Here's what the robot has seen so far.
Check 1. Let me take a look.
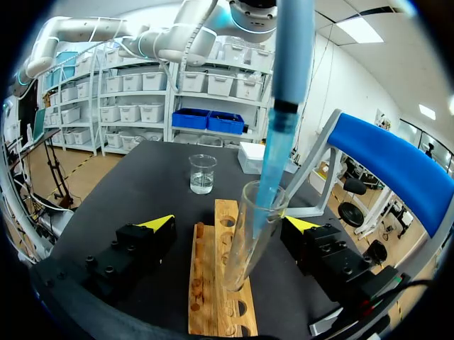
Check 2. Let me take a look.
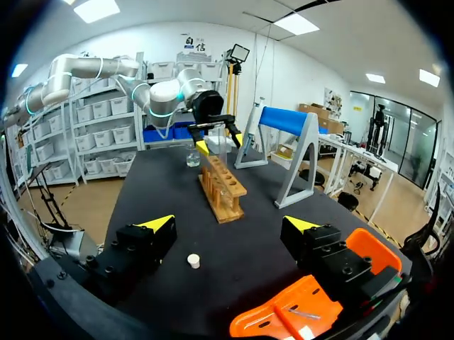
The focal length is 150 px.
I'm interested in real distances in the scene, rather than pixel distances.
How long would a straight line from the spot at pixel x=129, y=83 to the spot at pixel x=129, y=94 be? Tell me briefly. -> Straight line: 0.07 meters.
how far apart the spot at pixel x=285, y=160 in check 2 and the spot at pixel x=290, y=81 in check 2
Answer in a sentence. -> The distance is about 1.99 meters.
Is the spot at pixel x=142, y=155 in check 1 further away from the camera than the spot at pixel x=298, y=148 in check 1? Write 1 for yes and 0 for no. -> 0
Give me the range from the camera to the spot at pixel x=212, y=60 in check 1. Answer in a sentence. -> Its depth is about 1.33 meters.
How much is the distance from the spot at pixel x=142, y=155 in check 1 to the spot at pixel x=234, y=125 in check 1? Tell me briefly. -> roughly 1.30 meters
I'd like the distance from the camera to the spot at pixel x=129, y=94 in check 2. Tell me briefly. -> 0.51 meters from the camera.
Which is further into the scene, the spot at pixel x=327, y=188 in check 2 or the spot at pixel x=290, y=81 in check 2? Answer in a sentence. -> The spot at pixel x=290, y=81 in check 2 is the more distant one.
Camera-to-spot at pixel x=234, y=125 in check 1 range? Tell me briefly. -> Approximately 1.66 meters.
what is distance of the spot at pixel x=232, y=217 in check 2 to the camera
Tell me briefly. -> 0.35 meters.
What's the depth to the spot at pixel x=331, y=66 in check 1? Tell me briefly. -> Somewhere near 1.82 meters.
